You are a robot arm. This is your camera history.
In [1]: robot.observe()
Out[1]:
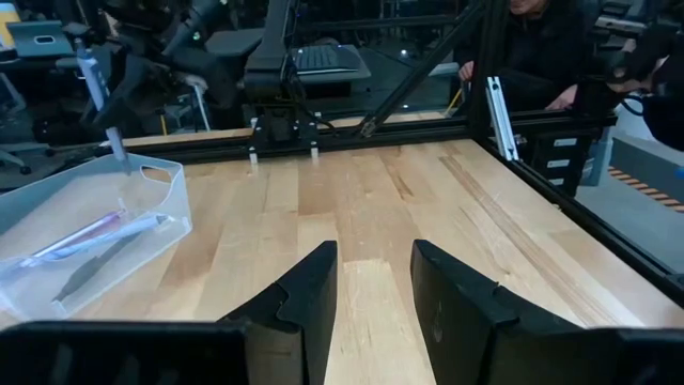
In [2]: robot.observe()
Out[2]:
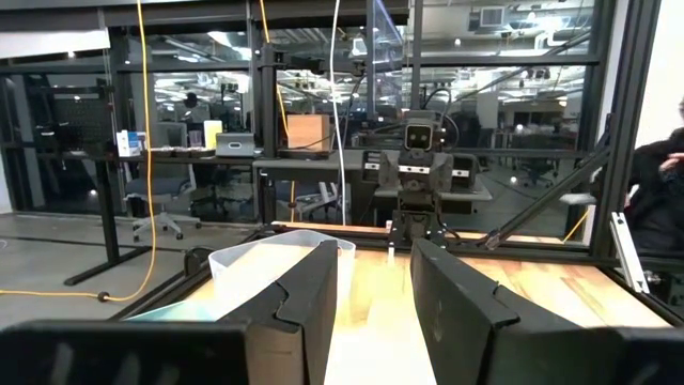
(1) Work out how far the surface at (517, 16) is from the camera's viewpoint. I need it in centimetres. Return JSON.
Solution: {"answer_cm": 316.6}
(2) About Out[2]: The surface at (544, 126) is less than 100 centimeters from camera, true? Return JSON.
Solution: {"answer": false}
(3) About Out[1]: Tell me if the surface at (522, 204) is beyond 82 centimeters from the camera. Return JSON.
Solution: {"answer": false}
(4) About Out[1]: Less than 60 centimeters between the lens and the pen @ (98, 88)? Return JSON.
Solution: {"answer": true}
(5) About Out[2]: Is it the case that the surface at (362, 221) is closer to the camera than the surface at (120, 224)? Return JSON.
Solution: {"answer": true}
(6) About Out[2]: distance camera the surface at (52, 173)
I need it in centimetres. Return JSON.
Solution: {"answer_cm": 399.2}
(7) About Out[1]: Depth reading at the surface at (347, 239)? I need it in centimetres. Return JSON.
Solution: {"answer_cm": 40.0}
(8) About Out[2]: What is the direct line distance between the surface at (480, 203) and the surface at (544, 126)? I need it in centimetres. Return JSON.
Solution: {"answer_cm": 276.5}
